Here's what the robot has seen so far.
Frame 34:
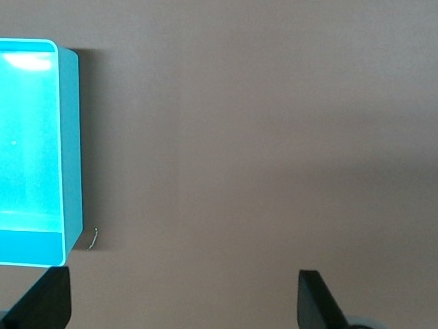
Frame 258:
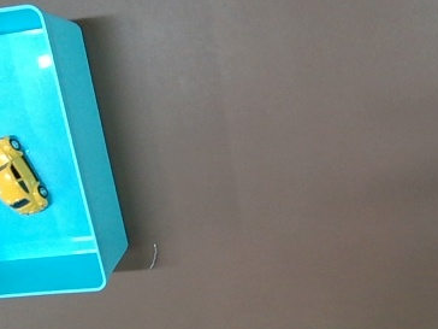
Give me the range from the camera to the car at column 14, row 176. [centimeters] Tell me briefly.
63 cm from the camera.
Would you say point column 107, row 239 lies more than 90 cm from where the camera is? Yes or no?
no
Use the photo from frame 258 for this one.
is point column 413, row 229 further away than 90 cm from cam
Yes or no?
no
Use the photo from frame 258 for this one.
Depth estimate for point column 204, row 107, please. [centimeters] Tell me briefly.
I'd estimate 60 cm.
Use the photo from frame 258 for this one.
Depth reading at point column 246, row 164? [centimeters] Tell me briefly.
Its depth is about 61 cm.
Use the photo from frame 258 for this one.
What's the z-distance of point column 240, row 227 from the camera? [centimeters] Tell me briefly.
It's roughly 63 cm from the lens.
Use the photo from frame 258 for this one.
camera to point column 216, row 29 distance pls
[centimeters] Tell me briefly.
58 cm.
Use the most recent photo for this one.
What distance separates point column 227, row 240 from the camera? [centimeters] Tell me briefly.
Depth: 63 cm.
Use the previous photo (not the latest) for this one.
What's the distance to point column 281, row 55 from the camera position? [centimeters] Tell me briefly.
Maybe 59 cm.
